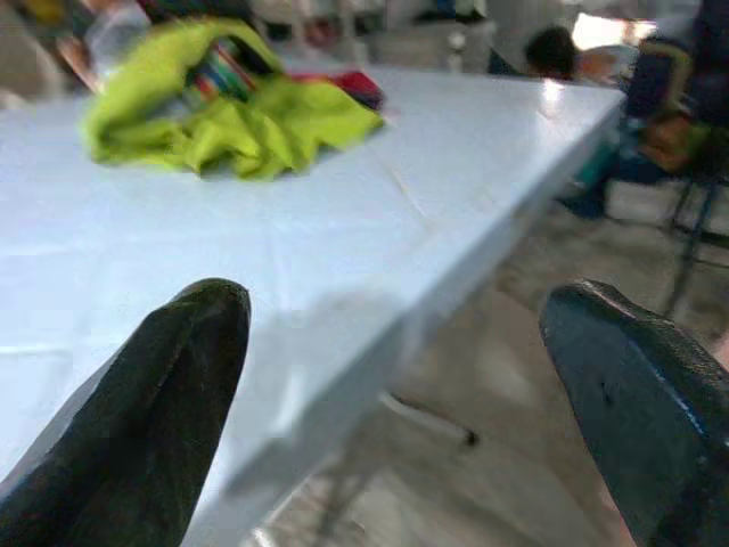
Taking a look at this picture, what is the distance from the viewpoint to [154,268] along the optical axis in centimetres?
27.7

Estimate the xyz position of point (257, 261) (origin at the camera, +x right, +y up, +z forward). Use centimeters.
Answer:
(-6.5, 0.7, 27.6)

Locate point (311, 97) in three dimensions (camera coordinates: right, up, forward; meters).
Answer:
(-0.059, 0.182, 0.483)

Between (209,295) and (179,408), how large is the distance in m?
0.022

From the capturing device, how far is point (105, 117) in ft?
1.426

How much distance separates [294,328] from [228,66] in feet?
1.173

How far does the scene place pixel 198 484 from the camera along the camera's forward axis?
2.99 inches

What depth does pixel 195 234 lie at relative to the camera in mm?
306

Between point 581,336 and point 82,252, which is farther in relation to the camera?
point 82,252

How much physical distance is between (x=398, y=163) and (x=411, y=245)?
0.133 m

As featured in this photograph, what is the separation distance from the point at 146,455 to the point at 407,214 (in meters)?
0.266

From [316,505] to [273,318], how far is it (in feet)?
2.802

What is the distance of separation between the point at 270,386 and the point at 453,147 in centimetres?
30.5

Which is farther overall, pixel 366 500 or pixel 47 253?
pixel 366 500

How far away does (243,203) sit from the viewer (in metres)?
0.335

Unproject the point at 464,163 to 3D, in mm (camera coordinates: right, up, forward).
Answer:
(81, 92, 392)

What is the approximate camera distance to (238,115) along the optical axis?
398 millimetres

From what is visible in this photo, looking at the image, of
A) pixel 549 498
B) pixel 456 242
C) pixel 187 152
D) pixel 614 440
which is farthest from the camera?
pixel 549 498

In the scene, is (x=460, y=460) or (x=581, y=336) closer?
(x=581, y=336)

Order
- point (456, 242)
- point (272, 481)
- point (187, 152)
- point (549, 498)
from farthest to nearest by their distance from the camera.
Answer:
1. point (549, 498)
2. point (187, 152)
3. point (456, 242)
4. point (272, 481)

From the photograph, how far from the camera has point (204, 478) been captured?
0.079 meters

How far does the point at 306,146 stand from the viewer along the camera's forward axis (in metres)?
0.414

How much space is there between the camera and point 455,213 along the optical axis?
314 mm
